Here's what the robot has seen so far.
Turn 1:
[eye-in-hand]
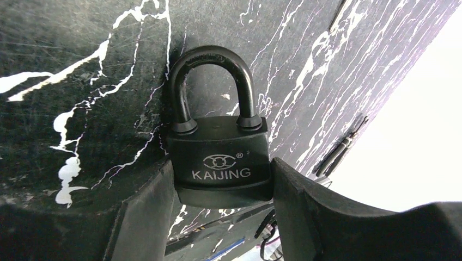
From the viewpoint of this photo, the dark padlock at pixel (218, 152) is 0.117 m away.
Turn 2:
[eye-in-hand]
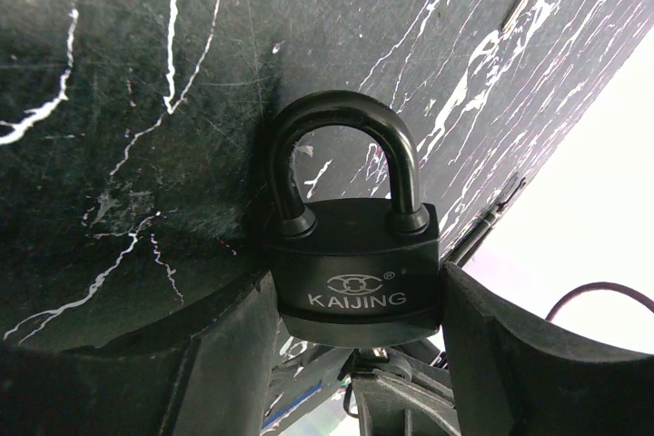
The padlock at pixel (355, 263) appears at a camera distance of 0.114 m.
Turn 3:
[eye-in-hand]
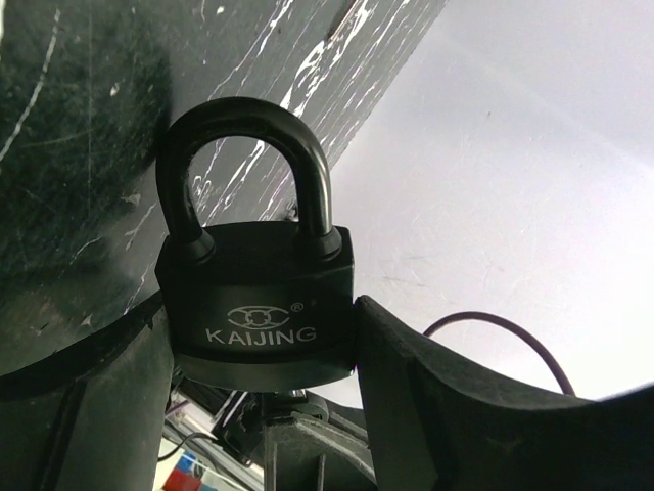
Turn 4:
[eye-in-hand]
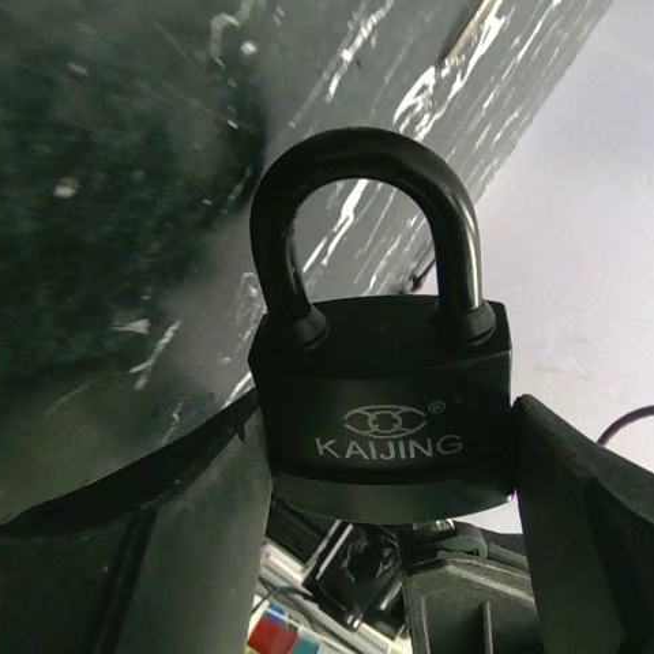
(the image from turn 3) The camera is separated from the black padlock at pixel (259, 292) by 0.112 m.
